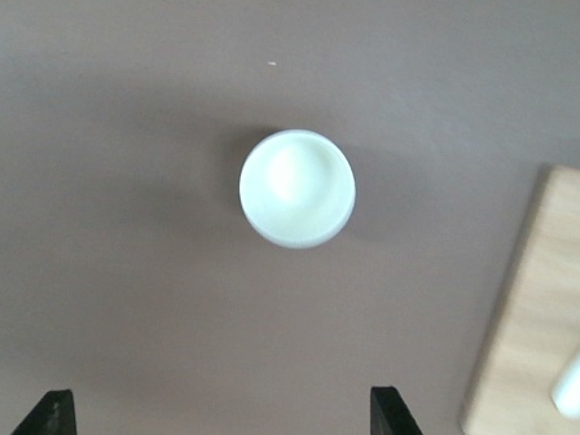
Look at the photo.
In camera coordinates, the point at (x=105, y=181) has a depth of 42 cm.
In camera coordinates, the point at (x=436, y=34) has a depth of 38 cm.
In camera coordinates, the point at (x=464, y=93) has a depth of 39 cm.
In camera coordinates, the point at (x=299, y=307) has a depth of 43 cm.
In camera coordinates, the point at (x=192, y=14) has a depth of 39 cm.
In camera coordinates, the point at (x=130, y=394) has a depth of 46 cm.
